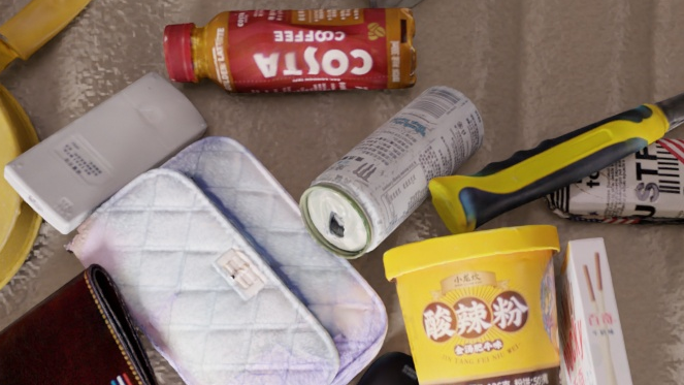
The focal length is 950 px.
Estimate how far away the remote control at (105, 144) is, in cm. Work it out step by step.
Opposite edges: (29, 206), (181, 92)
Actual span parallel to the image plane ≈ 13.0 cm
Span in the image = √((181 − 29)² + (206 − 92)²) = 190 px
Depth = focal length × actual span / span in the image = 950 × 13.0 / 190 = 65.0 cm
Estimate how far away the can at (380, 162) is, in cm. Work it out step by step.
Opposite edges: (316, 240), (466, 96)
Actual span parallel to the image plane ≈ 14.2 cm
Span in the image = √((466 − 316)² + (240 − 96)²) = 208 px
Depth = focal length × actual span / span in the image = 950 × 14.2 / 208 = 64.9 cm
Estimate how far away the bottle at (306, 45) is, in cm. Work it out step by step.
Opposite edges: (164, 53), (414, 48)
Actual span parallel to the image plane ≈ 18.1 cm
Span in the image = √((414 − 164)² + (53 − 48)²) = 250 px
Depth = focal length × actual span / span in the image = 950 × 18.1 / 250 = 68.8 cm
